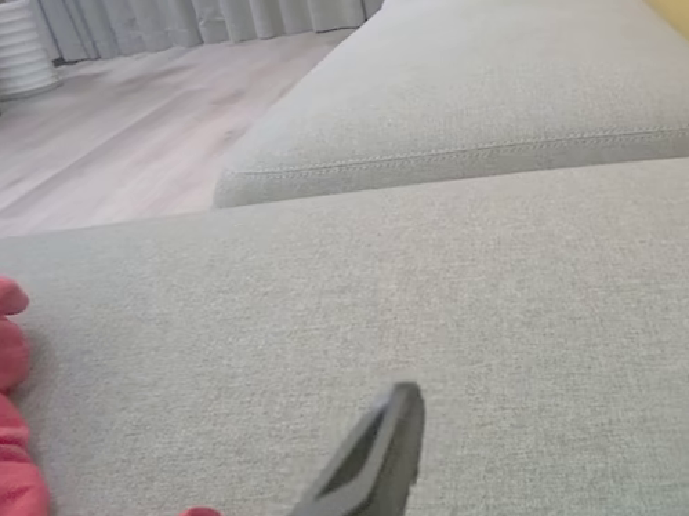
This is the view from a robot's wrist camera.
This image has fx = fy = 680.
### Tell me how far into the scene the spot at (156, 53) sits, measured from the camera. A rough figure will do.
Roughly 4.1 meters

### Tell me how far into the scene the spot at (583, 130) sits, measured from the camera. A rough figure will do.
Roughly 0.6 meters

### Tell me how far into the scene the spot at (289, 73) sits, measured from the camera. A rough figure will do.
Roughly 3.0 meters

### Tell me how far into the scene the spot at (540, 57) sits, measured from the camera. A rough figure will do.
Roughly 0.8 meters

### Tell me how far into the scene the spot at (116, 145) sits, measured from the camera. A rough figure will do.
Roughly 2.4 meters

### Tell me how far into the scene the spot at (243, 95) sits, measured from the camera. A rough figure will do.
Roughly 2.7 meters

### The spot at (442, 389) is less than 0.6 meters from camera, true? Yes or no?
Yes

